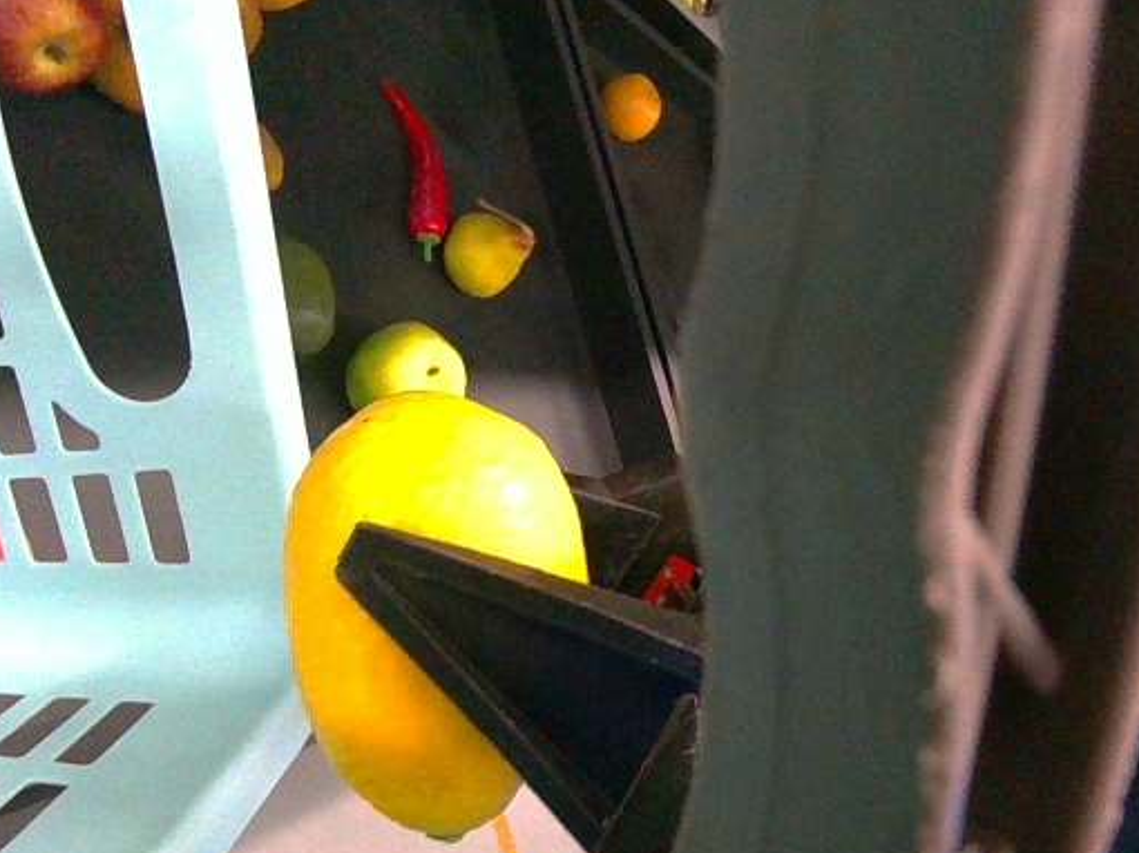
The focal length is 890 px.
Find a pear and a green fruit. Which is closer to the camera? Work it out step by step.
Pear: at (485, 248), depth ≈ 75.8 cm
Green fruit: at (403, 362), depth ≈ 62.4 cm
Compare the depths: 62.4 < 75.8
Closer to the camera: green fruit
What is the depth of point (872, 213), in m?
0.06
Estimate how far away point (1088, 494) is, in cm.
6.5
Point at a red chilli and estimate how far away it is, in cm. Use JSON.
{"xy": [418, 161], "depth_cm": 75.4}
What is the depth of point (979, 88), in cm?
5.6
